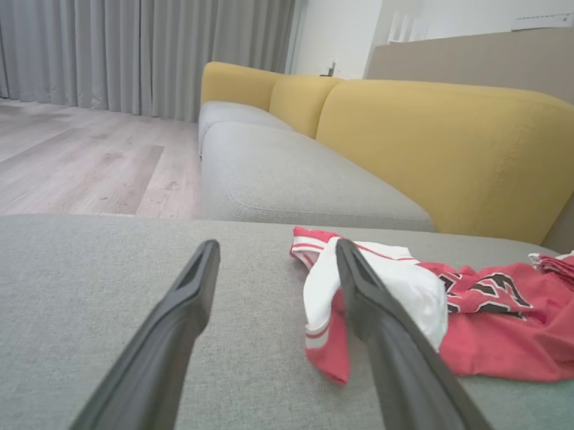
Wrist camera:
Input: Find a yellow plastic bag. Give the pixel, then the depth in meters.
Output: not in the image
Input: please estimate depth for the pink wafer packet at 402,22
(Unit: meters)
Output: no pink wafer packet in this image
Input: Point to a yellow backrest, then give the depth in meters.
Output: 450,143, 0.80 m
Input: For this photo, is the surface at 260,52 or the surface at 420,270 closer to the camera?
Output: the surface at 420,270
Input: Looking at this photo, what's the depth of the surface at 14,22 (meters)?
Output: about 2.54 m
Input: Where in the image can you see any garment?
Output: 522,323
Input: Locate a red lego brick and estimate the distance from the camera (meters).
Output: can't see any red lego brick
